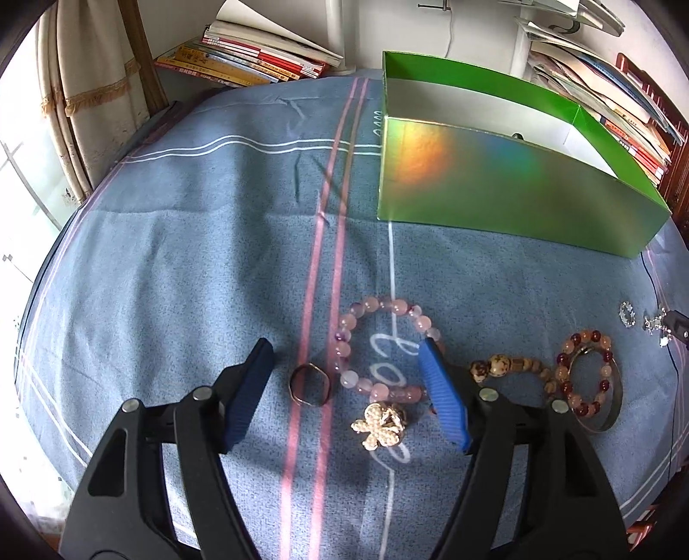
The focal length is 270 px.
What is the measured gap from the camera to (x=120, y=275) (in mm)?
156

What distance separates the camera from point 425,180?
0.438 feet

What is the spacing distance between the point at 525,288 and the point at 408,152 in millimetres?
108

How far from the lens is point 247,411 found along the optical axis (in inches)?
3.23

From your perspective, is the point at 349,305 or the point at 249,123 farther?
the point at 249,123

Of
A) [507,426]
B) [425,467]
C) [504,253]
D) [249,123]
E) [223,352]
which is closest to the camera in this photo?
[507,426]

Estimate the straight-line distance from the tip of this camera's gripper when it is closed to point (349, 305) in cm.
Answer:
2.0

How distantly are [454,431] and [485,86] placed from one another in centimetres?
33.1

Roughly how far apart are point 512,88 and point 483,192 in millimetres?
221

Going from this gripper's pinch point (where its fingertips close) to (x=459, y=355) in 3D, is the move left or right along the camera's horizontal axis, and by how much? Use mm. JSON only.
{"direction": "right", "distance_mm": 58}

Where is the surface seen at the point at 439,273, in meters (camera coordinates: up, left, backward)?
(0.000, -0.055, -0.146)

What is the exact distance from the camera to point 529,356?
0.377 feet

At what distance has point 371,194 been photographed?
183 mm

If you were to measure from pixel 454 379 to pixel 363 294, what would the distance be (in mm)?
71

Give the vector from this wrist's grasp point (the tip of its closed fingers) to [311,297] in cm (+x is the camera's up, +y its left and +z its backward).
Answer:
(2.2, 1.7, -1.0)

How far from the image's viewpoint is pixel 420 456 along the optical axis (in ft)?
0.311

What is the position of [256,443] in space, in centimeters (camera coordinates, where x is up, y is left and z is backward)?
(-7.8, 4.0, -9.9)

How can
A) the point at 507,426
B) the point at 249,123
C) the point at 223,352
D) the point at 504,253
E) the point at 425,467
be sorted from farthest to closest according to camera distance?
the point at 249,123 > the point at 504,253 > the point at 223,352 > the point at 425,467 > the point at 507,426

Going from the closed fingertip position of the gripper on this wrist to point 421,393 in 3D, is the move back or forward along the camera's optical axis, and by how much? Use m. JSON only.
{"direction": "back", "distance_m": 0.020}

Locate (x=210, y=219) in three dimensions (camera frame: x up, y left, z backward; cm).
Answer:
(4.0, 9.9, -17.6)

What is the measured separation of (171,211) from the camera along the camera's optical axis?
188 mm

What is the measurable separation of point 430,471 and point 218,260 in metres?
0.167

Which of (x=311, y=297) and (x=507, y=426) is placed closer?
(x=507, y=426)

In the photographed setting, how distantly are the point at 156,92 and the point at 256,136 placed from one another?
283 mm

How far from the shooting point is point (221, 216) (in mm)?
174

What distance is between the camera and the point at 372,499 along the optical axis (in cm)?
8.4

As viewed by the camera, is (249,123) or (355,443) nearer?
(355,443)
